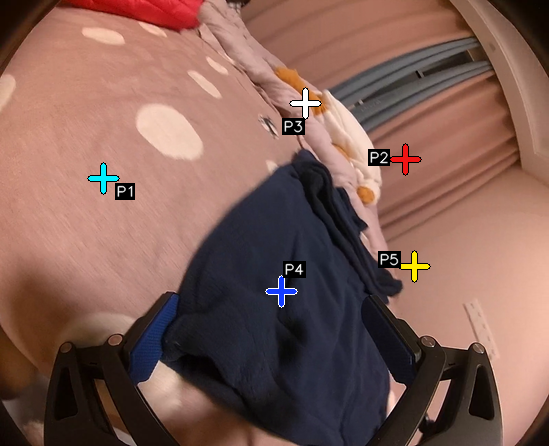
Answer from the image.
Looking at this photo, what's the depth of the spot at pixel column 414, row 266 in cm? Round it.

122 centimeters or so.

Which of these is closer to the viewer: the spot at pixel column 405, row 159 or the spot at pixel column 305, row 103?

The spot at pixel column 305, row 103 is closer.

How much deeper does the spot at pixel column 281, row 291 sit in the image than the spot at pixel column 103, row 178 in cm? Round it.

7 centimeters more distance.

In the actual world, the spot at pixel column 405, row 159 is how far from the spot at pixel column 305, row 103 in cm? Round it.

My estimate is 102 centimeters.

